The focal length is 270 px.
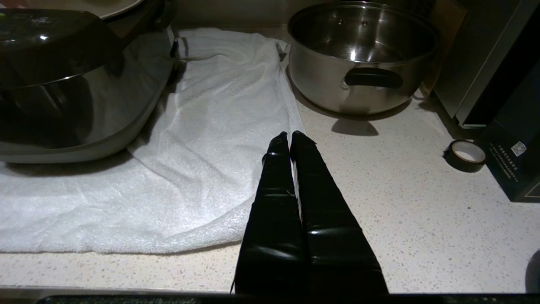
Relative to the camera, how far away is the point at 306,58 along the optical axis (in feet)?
1.398

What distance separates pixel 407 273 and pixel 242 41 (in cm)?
55.0

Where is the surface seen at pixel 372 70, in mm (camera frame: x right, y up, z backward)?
(132, 109, -352)

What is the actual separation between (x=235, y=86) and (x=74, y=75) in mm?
285

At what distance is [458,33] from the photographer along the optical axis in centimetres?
41.5

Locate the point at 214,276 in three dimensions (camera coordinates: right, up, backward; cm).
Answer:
(-6.0, -12.9, -28.6)

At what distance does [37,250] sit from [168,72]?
31.8cm

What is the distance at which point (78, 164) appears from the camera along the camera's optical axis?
386 mm

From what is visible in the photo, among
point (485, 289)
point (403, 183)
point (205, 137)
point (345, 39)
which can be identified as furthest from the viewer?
point (345, 39)

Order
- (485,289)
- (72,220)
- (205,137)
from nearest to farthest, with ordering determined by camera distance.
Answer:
(485,289) → (72,220) → (205,137)

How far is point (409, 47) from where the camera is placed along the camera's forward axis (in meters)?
0.504

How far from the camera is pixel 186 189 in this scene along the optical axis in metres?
0.358

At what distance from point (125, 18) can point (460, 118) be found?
1.635 feet

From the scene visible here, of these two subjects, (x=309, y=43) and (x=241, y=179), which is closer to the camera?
(x=241, y=179)

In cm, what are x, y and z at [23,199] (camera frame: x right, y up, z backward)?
(-32.0, -5.9, -35.0)

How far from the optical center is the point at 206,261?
29.7 centimetres

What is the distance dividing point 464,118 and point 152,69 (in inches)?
18.49

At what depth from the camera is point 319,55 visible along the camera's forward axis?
15.80 inches

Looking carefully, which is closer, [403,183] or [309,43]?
[403,183]

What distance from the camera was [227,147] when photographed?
1.351ft

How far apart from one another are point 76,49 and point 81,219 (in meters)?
0.196

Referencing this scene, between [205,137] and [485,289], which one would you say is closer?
[485,289]

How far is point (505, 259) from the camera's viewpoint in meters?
0.299
